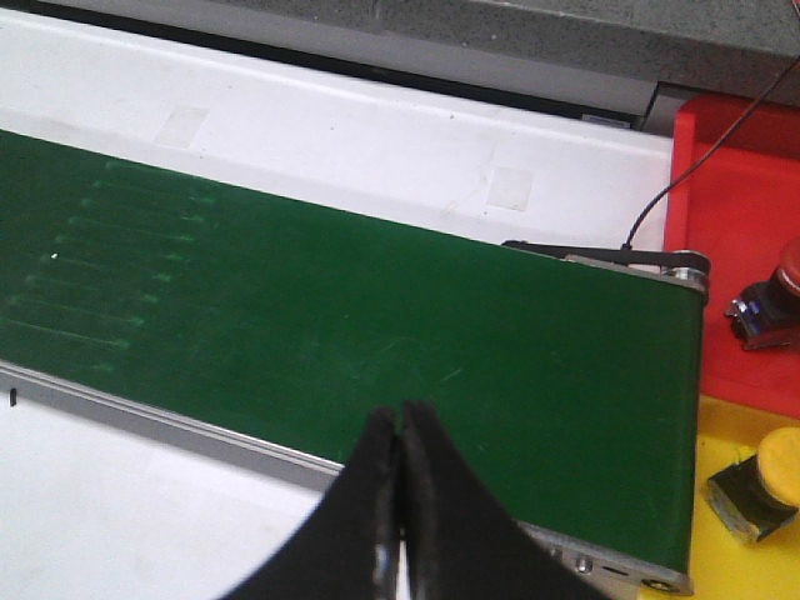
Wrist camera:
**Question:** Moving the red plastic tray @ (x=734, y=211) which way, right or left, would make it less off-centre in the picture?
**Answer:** left

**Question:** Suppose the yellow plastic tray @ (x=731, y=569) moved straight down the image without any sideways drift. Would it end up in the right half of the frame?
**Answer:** yes

